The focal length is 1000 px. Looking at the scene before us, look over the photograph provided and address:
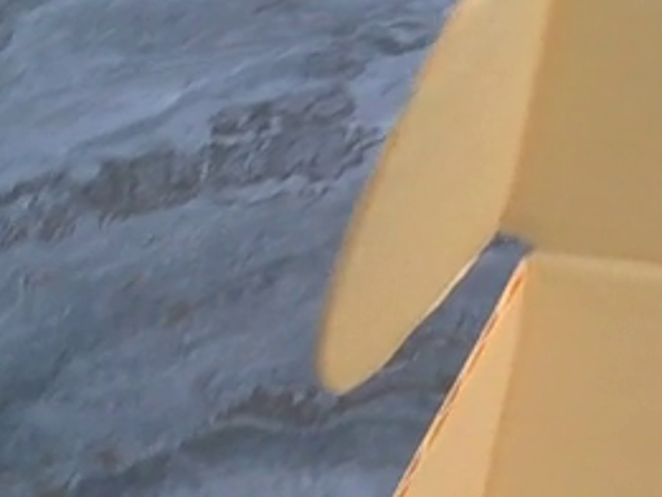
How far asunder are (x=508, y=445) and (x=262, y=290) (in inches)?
6.94

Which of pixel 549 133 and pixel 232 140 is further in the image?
pixel 232 140

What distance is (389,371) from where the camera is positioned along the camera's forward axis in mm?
267

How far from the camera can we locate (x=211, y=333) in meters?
0.276

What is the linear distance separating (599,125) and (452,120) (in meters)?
0.019

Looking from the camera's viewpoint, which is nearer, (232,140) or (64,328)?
(64,328)

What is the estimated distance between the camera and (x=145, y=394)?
26.1cm

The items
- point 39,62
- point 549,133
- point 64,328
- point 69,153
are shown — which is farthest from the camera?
point 39,62

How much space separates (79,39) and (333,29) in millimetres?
87

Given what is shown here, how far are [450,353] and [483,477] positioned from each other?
0.154 m

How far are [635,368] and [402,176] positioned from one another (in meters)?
0.048

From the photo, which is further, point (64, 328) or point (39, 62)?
point (39, 62)

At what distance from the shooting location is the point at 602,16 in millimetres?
81

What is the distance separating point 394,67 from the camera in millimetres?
366

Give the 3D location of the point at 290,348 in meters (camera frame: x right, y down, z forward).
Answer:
(-0.010, 0.027, 0.273)

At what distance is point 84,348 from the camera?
272 mm

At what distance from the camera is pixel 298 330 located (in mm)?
278

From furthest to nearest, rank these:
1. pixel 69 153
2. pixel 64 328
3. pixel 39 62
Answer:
pixel 39 62
pixel 69 153
pixel 64 328

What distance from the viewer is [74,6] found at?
381 mm

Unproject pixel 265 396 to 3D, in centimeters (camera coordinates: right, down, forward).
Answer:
(-1.7, 3.9, 26.1)

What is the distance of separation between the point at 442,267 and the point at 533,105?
0.016m

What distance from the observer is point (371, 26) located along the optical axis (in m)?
0.382

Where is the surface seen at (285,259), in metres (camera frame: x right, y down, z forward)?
(-0.012, 0.004, 0.296)
